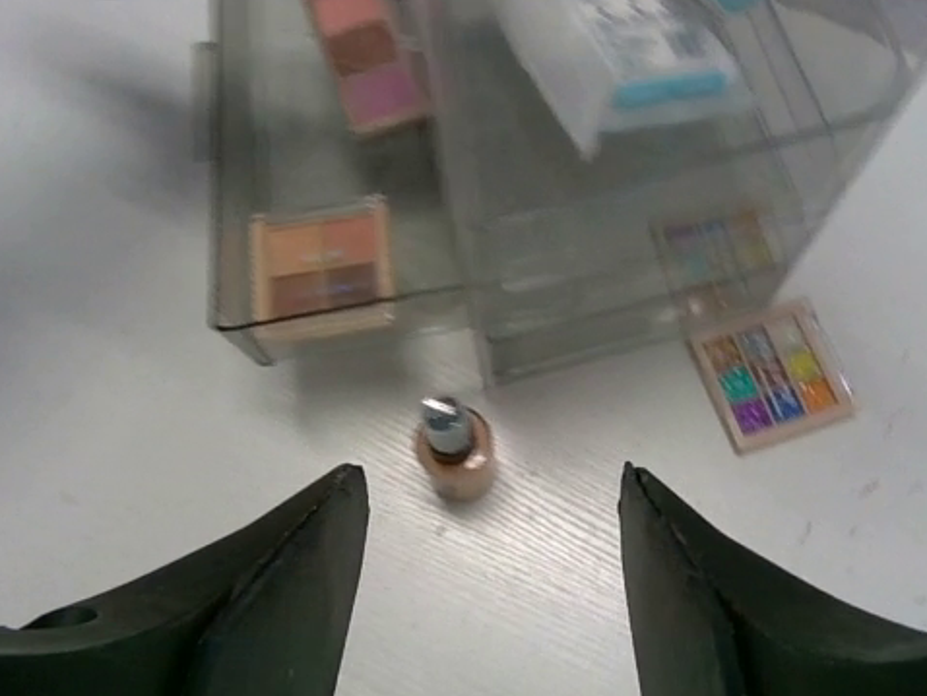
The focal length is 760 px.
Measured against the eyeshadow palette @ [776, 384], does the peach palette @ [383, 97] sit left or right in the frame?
Left.

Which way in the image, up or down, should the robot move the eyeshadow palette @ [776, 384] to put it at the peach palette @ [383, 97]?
Up.

